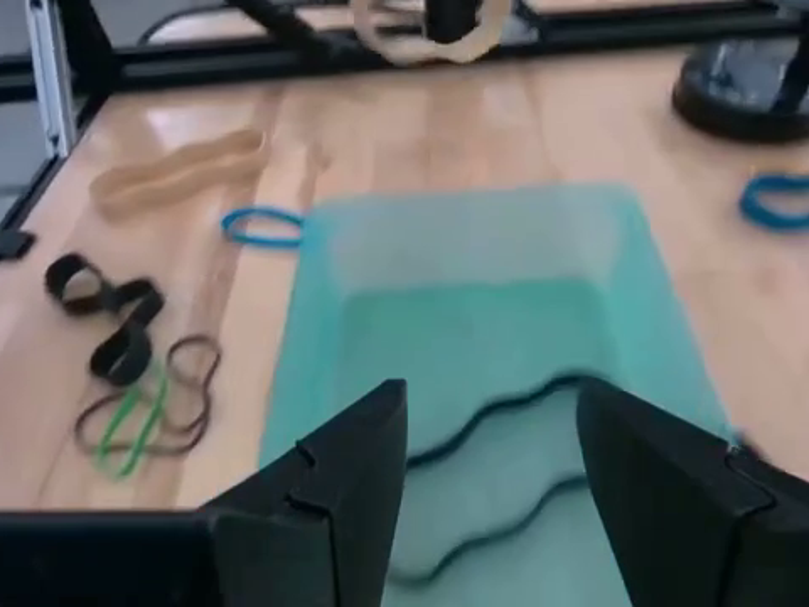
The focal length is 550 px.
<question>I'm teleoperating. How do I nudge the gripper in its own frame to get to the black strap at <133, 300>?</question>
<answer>20.8 centimeters to the left, then 6.4 centimeters down, then 23.3 centimeters forward</answer>
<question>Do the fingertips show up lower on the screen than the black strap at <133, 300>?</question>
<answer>yep</answer>
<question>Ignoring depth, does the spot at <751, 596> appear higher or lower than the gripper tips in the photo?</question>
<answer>lower</answer>
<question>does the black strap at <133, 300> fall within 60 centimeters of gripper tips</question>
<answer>yep</answer>
